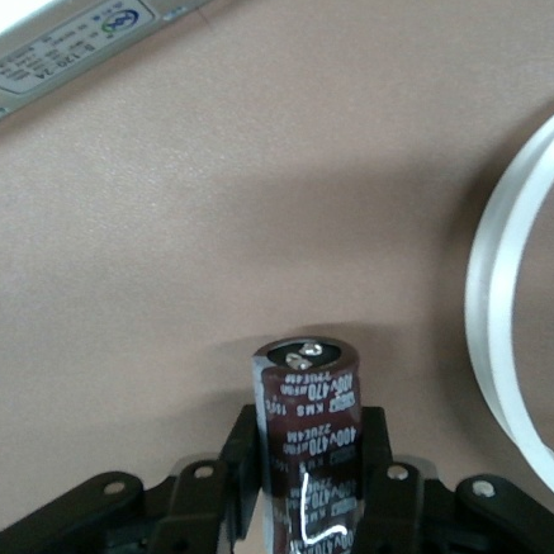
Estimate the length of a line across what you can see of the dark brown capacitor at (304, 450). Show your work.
Real span ≈ 2.7 cm
Edges: (261, 453), (359, 448)
Apparent span = √((359 − 261)² + (453 − 448)²) = 98 px
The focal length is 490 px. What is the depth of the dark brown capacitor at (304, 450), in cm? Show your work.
Depth = focal length × real span / apparent span = 490 × 2.7 / 98 = 13.5 cm
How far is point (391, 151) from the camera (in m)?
0.161
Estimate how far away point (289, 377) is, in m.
0.126
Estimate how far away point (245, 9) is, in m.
0.153
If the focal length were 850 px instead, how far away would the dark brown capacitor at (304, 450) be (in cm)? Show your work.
Depth = focal length × real span / apparent span = 850 × 2.7 / 98 = 23.4 cm
